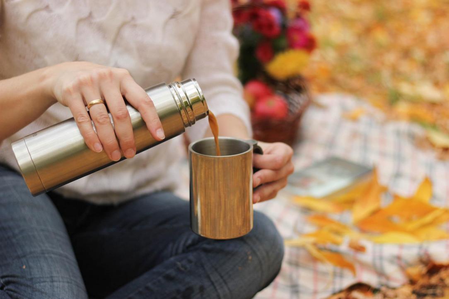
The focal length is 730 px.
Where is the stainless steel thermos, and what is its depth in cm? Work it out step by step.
Location: (80, 161)
Opposite edges: (20, 170), (203, 97)
Size in the image = sqrt((203 - 20)^2 + (170 - 97)^2) = 197 px
Real size ≈ 21.0 cm
Depth = focal length * real size / size in the image = 730 * 21.0 / 197 = 77.8 cm
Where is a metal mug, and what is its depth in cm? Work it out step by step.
Location: (222, 187)
Opposite edges: (220, 238), (223, 137)
Size in the image = sqrt((223 - 220)^2 + (238 - 137)^2) = 101 px
Real size ≈ 11.9 cm
Depth = focal length * real size / size in the image = 730 * 11.9 / 101 = 86.0 cm
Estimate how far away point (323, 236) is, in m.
1.227
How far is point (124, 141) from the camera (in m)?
0.773
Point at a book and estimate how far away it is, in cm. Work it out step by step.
Location: (328, 177)
Opposite edges: (287, 185), (372, 169)
Size in the image = sqrt((372 - 287)^2 + (185 - 169)^2) = 86 px
Real size ≈ 17.3 cm
Depth = focal length * real size / size in the image = 730 * 17.3 / 86 = 146.8 cm
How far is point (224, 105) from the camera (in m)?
1.079
